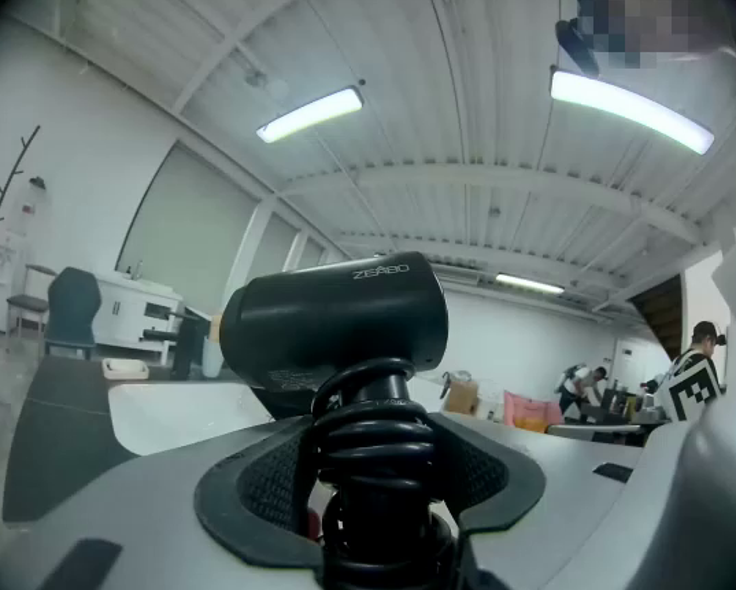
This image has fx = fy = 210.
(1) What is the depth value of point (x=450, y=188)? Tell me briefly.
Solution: Somewhere near 2.32m.
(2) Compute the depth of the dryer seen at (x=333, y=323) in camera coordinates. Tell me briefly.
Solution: I'd estimate 0.10m.
